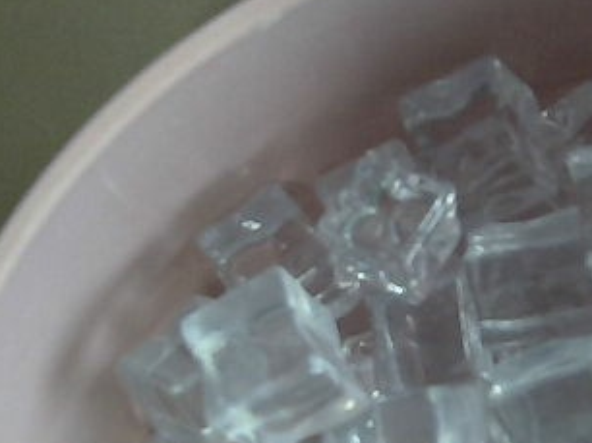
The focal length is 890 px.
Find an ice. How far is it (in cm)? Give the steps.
Location: (277, 380)
Endpoints: (226, 292), (308, 437)
Span in pixels = sqrt((308 - 226)^2 + (437 - 292)^2) = 167 px
Real span: about 2.9 cm
Depth = focal length * real span / span in pixels = 890 * 2.9 / 167 = 15.5 cm
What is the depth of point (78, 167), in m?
0.115
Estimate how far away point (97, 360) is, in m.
0.164
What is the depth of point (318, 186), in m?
0.175
